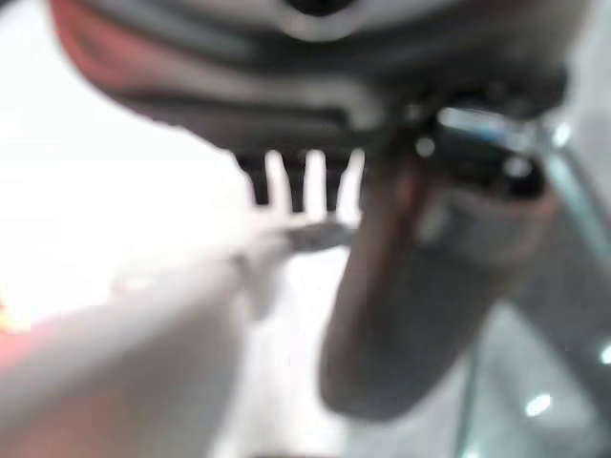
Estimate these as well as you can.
> What depth does the camera see the spot at x=3, y=335 at? No need to be exact. Reply in plain English.
5 in, roughly.
> What depth does the camera see the spot at x=50, y=441 at? No need to be exact. Reply in plain English.
3 in, roughly.
> What depth does the camera see the spot at x=367, y=160 at? No need to be exact. Reply in plain English.
3 in, roughly.
> How distant is the spot at x=3, y=335 from the spot at x=58, y=412? No need to be exact. Reply in plain English.
That's roughly 4 in.
